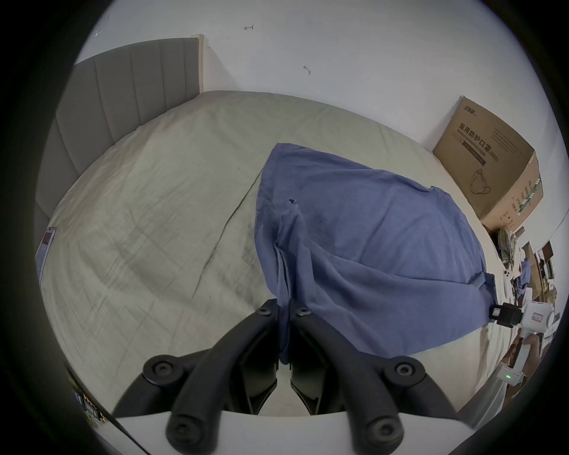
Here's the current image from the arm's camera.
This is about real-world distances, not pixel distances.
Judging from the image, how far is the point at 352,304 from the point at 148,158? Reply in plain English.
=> The distance is about 18.2 inches.
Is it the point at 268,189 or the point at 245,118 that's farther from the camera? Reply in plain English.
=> The point at 245,118 sits farther back.
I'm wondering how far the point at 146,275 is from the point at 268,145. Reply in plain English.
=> They're about 13.0 inches apart.
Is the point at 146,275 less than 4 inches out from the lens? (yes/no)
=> No.
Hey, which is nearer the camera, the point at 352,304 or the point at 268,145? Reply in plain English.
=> That's the point at 352,304.
